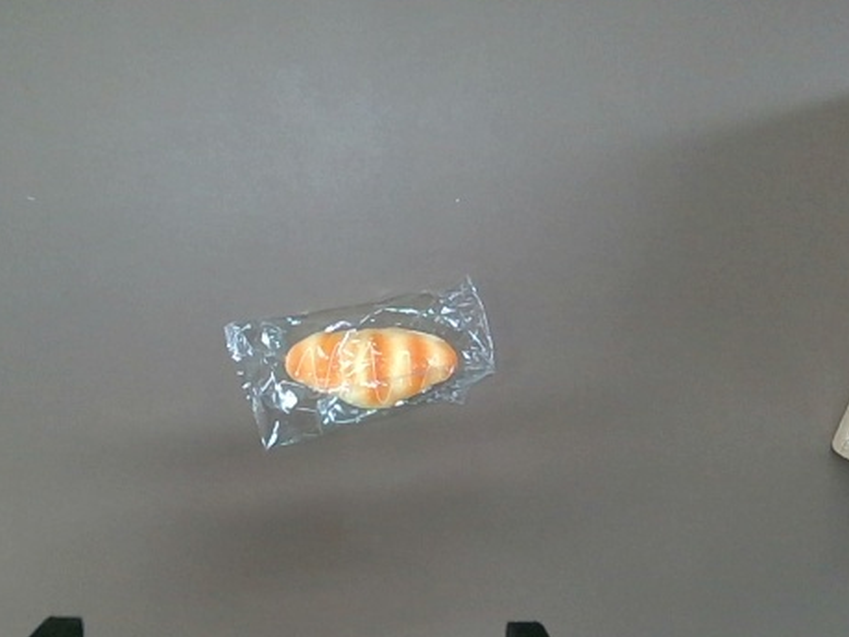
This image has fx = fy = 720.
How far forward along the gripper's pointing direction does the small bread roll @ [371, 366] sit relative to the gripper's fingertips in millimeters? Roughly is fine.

Approximately 380 mm.

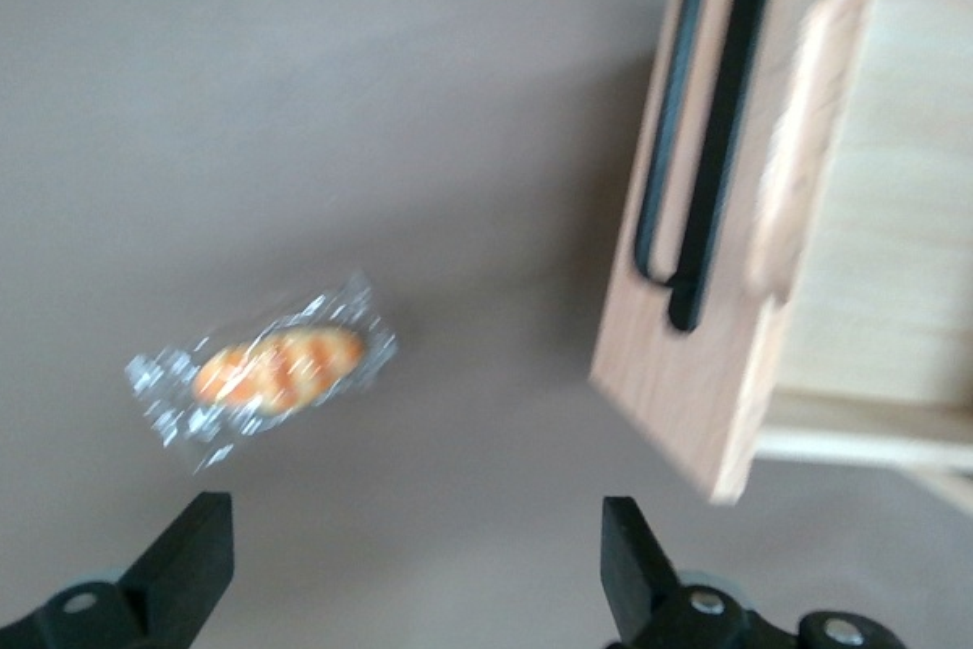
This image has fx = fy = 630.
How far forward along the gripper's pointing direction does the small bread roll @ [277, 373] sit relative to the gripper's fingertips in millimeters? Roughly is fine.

Approximately 330 mm.

